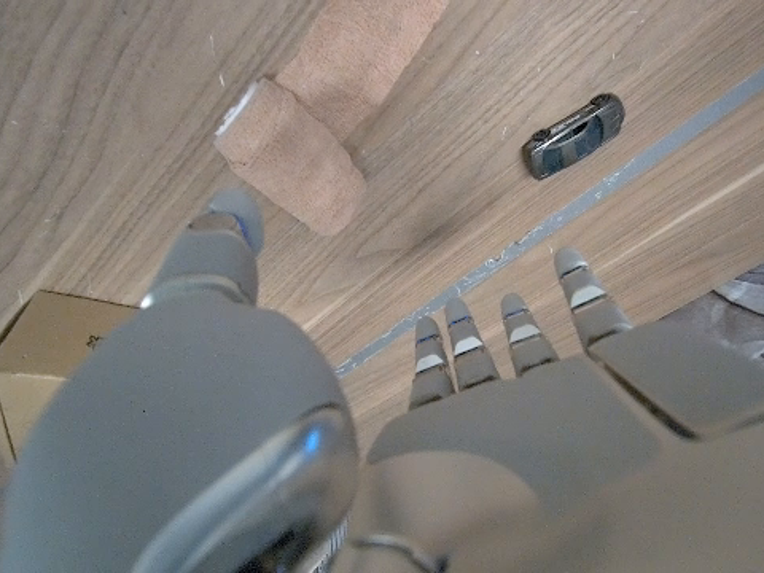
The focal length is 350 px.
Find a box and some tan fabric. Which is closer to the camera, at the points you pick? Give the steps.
Box: at (58, 327), depth ≈ 26.4 cm
Tan fabric: at (285, 153), depth ≈ 19.3 cm
Depths: 19.3 < 26.4
Answer: tan fabric
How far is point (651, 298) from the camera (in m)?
0.455
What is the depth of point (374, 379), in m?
0.448
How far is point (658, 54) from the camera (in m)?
0.247
